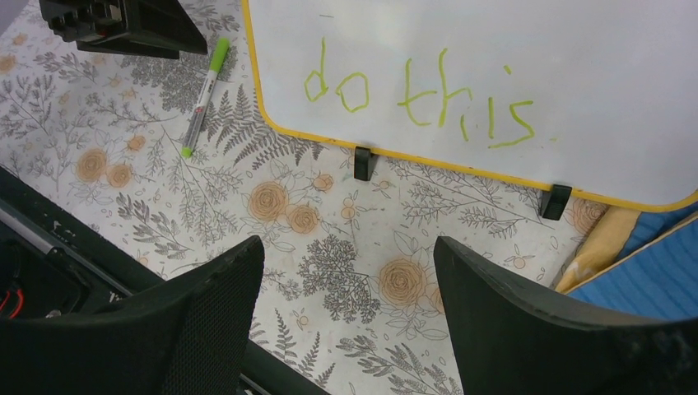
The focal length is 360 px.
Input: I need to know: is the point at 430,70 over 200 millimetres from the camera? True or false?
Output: true
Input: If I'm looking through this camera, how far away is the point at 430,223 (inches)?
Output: 12.2 inches
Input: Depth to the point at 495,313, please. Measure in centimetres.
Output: 8.8 centimetres
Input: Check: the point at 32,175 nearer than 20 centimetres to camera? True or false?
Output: false
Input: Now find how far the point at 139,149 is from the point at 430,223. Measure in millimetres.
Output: 316 millimetres
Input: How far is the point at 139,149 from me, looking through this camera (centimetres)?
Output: 38.3 centimetres
